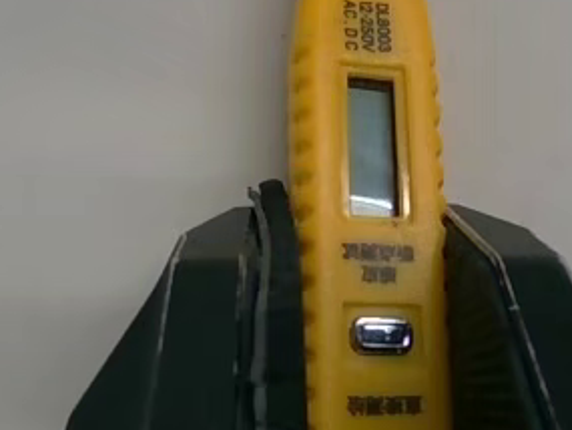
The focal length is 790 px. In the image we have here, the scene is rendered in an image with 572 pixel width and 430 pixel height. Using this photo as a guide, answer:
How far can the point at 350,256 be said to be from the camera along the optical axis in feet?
0.284

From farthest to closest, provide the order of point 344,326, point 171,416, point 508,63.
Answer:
point 508,63 → point 344,326 → point 171,416

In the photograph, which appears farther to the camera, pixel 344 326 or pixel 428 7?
pixel 428 7

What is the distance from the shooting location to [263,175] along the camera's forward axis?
10.3 cm

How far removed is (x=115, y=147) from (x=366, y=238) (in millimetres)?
38

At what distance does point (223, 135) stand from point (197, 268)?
36 mm

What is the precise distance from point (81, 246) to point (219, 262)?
0.033 meters

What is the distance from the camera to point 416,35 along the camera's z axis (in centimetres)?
9.8

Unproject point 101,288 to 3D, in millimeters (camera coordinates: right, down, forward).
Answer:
(-23, 9, 100)

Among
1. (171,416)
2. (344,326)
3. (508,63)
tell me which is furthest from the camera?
(508,63)

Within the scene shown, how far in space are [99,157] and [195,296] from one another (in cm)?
4.2

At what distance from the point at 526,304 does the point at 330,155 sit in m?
0.031

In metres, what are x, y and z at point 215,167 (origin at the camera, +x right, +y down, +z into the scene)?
(-0.009, -0.006, 0.104)

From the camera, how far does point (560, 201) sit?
104 millimetres

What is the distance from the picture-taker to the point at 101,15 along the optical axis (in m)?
0.112

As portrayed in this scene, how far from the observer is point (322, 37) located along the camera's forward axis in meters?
0.097

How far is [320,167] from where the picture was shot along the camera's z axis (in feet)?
0.297

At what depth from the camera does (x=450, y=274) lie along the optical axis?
0.280ft

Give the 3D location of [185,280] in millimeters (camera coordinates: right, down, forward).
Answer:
(-9, 6, 72)

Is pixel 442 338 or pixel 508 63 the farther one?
pixel 508 63

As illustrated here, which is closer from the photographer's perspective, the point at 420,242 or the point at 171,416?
the point at 171,416

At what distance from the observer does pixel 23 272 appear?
0.330ft
